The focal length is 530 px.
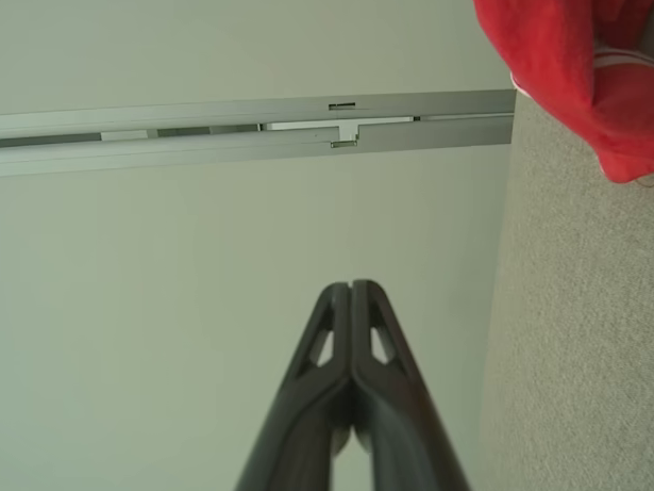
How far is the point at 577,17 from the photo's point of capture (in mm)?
159

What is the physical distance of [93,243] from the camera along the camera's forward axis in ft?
1.981

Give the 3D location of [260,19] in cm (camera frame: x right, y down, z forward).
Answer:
(-6.3, -21.8, 50.9)

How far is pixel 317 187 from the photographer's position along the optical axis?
0.575m

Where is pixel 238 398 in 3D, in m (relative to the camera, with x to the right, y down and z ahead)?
(-0.115, 0.204, 0.696)

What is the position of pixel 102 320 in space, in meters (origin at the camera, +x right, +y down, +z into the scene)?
(-0.274, 0.092, 0.646)

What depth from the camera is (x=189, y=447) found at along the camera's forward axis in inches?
28.70

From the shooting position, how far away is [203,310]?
64.1 centimetres

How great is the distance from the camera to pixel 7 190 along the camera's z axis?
0.581 m

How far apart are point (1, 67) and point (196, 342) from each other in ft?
1.203

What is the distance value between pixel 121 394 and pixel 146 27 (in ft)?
1.503

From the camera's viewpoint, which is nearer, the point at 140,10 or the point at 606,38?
the point at 606,38

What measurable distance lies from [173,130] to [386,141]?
8.68 inches

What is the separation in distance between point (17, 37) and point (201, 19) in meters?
0.185

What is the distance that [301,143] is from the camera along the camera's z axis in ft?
1.787

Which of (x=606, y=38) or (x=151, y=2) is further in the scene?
(x=151, y=2)

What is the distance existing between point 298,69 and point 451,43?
0.154 m

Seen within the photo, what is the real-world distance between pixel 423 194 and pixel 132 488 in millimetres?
597

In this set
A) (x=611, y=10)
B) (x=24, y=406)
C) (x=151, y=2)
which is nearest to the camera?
(x=611, y=10)

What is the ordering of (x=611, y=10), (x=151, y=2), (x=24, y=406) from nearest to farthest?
(x=611, y=10), (x=151, y=2), (x=24, y=406)

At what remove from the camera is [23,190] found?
22.84 inches

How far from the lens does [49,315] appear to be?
0.646 metres

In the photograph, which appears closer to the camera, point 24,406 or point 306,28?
point 306,28
